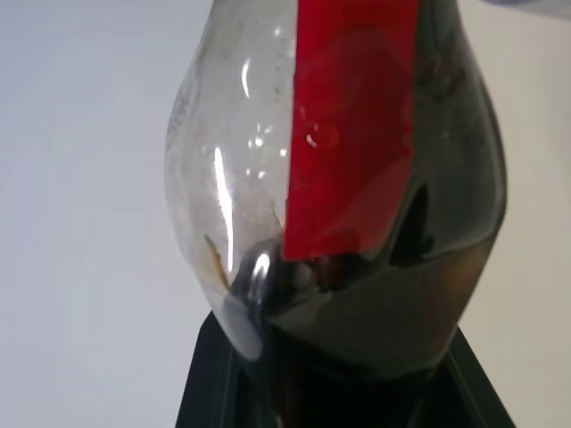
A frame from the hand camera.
Question: What is the depth value of the surface at [492, 400]? Measure in m. Answer in JSON.
Answer: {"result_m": 0.063}

Question: What depth would a depth sensor at the camera report for the surface at [332, 316]? Measure in m. Answer in JSON.
Answer: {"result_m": 0.064}

Question: Estimate the distance that separates the surface at [209, 381] and the surface at [492, 400]. Measure in m. Answer in JSON.
Answer: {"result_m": 0.051}

Question: Along the viewing direction, how far away is the surface at [317, 318]? Measure in m. Answer in JSON.
Answer: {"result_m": 0.061}

